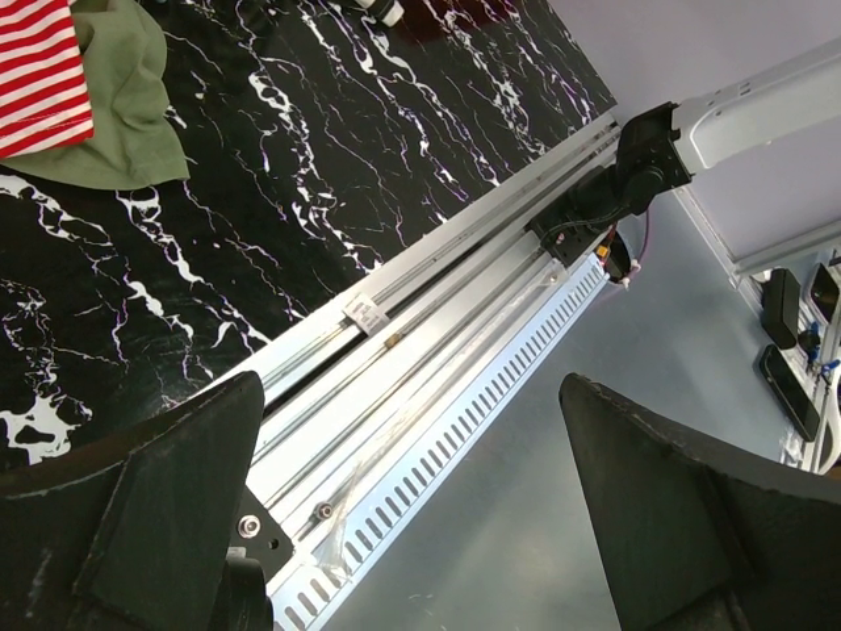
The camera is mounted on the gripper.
Estimate the straight-line distance from the gripper tips to the striped cloth at pixel (45, 105). I need it in mm.

about 302mm

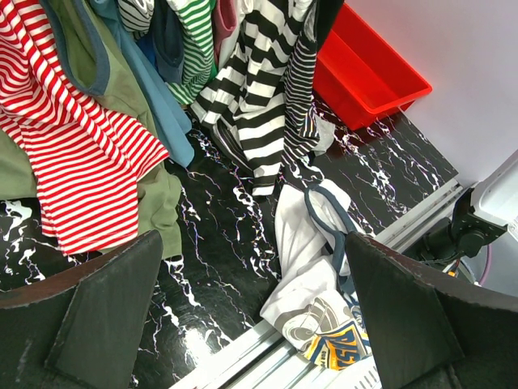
Estimate the straight-line distance from the gripper tips to the striped cloth at pixel (91, 151). I need it in mm.

about 334mm

